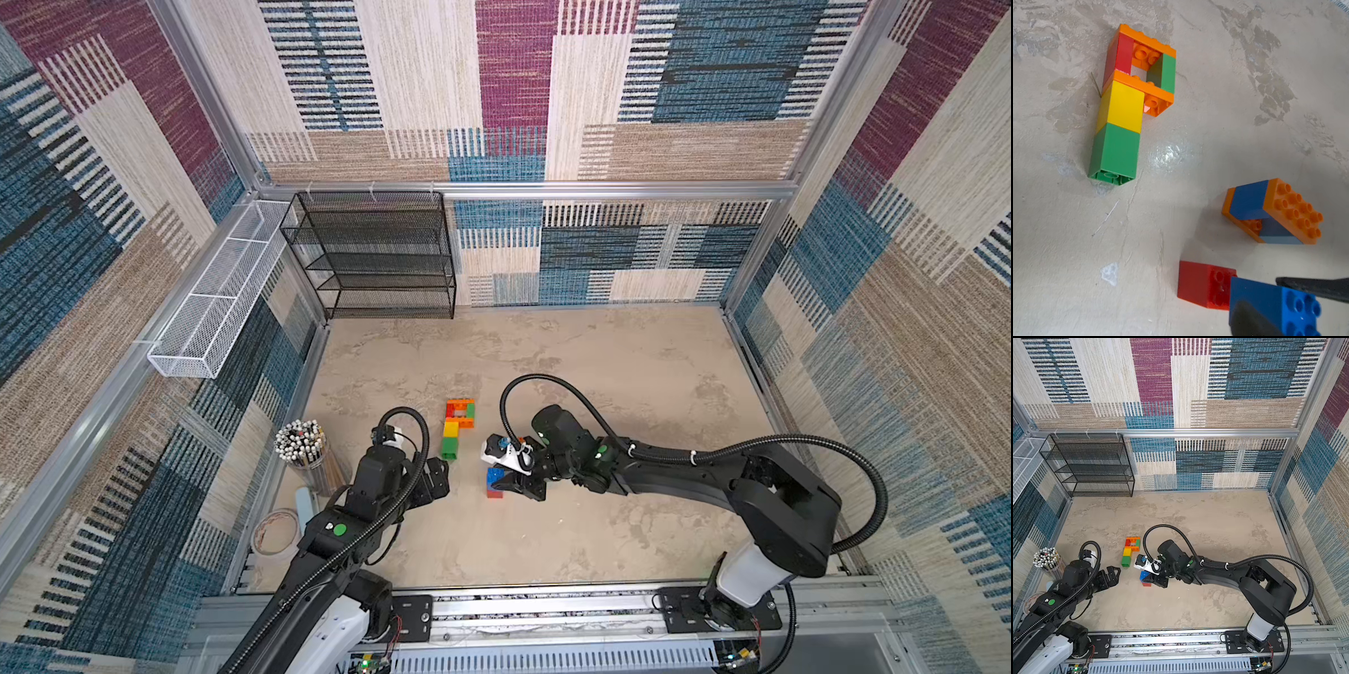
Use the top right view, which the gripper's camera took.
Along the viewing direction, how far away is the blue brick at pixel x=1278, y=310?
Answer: 17.0 centimetres
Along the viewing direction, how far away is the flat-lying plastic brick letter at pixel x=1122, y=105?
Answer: 20.5 centimetres
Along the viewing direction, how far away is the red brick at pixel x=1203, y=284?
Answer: 21.2 centimetres
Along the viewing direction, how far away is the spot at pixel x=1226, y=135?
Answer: 32.0 centimetres
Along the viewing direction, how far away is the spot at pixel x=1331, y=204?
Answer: 41.7 centimetres
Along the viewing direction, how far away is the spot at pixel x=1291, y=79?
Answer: 44.3 centimetres
